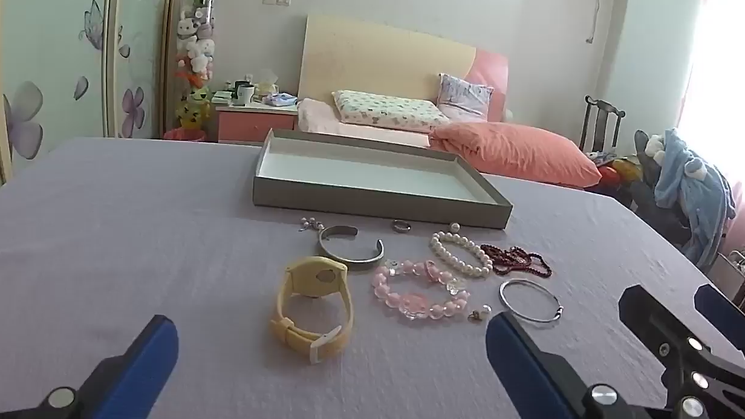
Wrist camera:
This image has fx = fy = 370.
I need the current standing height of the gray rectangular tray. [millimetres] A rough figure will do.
36 mm
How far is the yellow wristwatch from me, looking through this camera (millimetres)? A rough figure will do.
283 mm
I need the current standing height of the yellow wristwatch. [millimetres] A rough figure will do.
35 mm
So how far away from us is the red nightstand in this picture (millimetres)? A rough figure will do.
2057 mm
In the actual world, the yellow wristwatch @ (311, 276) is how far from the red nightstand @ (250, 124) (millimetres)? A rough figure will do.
1920 mm
